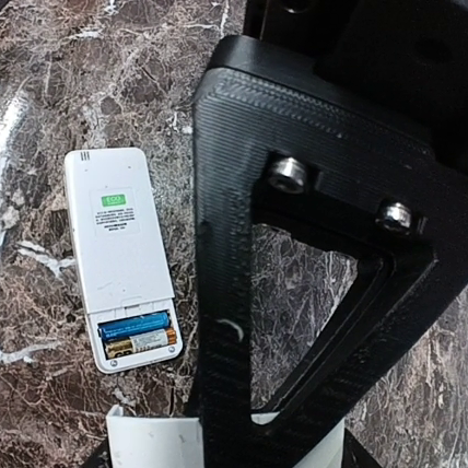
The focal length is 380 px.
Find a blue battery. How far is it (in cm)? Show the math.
Position in the image: (119, 329)
Edges: (98, 334), (168, 320)
Apparent span = √((168 - 98)² + (334 - 320)²) = 71 px
Real span ≈ 4.2 cm
Distance from the camera = focal length · real span / apparent span = 380 · 4.2 / 71 = 22.5 cm
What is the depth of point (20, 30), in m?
0.23
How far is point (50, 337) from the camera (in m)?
0.20
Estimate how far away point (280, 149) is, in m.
0.06
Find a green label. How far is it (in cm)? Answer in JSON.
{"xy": [114, 200], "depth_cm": 22.0}
